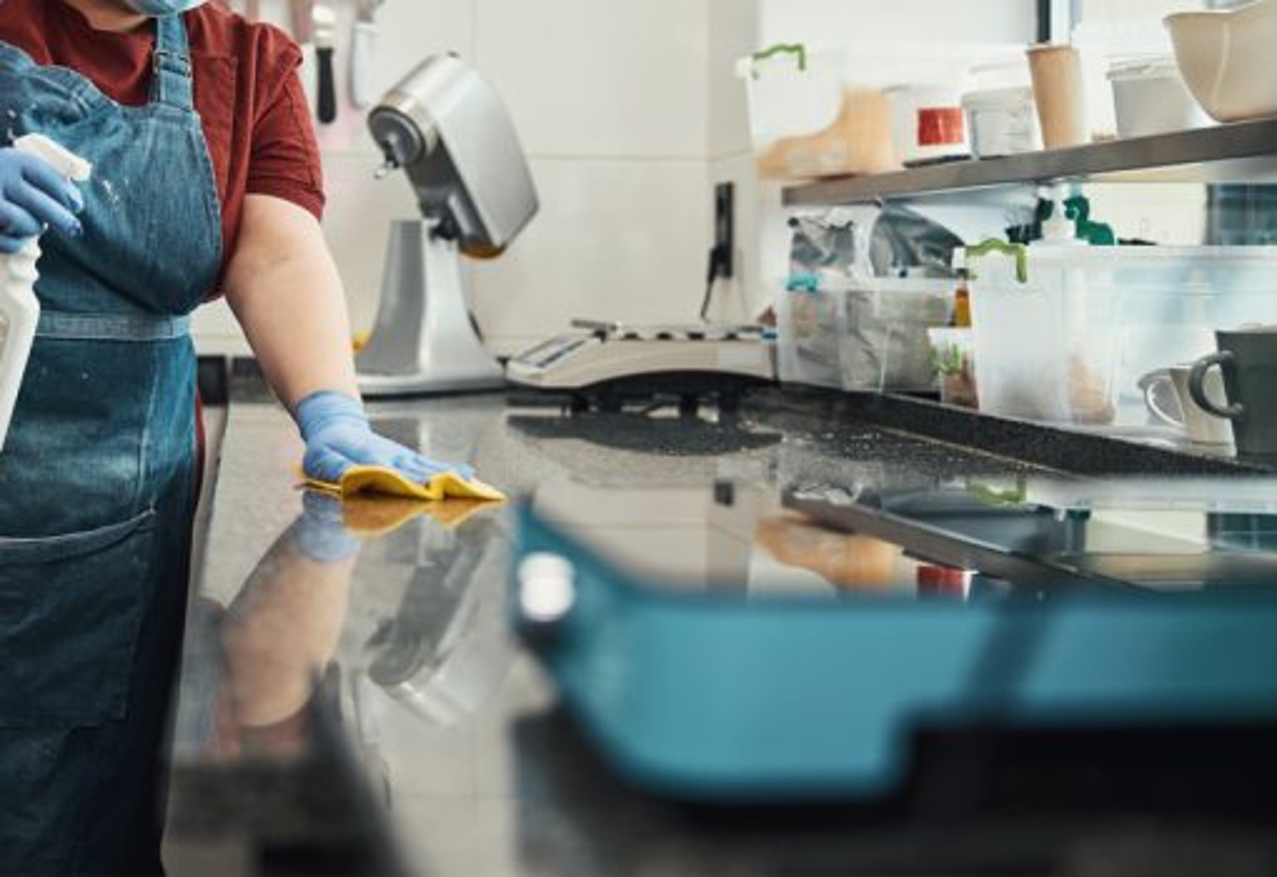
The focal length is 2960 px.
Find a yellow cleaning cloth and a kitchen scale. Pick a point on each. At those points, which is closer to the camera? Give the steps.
Yellow cleaning cloth: pixel (406, 487), depth ≈ 268.3 cm
Kitchen scale: pixel (647, 362), depth ≈ 391.0 cm
Compare the depths: 268.3 < 391.0
Answer: yellow cleaning cloth
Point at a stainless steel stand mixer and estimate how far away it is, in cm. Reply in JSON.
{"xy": [449, 229], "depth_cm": 433.0}
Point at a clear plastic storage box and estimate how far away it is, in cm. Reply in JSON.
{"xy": [892, 334], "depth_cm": 369.0}
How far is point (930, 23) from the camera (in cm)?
433.8
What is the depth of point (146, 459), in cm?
304.0
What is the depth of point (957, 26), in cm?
433.8
